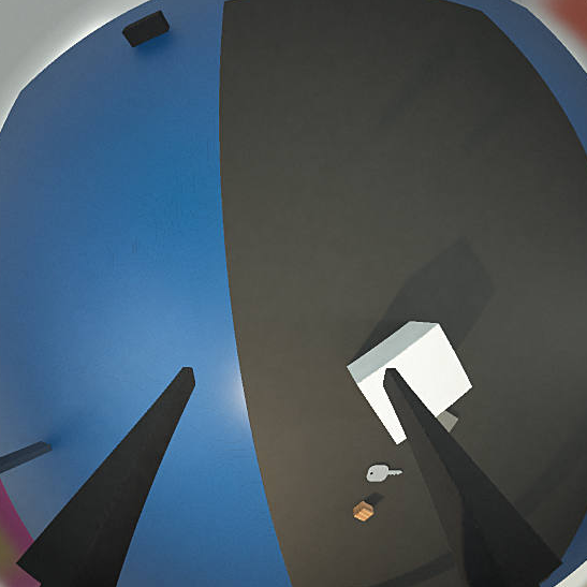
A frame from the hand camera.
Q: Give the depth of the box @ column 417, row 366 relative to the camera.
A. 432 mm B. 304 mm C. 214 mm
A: C.
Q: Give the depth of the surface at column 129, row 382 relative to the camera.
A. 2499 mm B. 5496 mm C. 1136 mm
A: C.
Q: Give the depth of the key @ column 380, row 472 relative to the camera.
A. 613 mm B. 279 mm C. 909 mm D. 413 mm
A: B.
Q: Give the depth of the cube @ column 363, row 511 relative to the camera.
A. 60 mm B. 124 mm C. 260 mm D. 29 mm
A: C.
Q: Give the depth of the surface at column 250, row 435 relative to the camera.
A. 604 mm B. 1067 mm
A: B.
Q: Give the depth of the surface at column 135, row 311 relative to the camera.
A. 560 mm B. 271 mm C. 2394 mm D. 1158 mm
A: D.
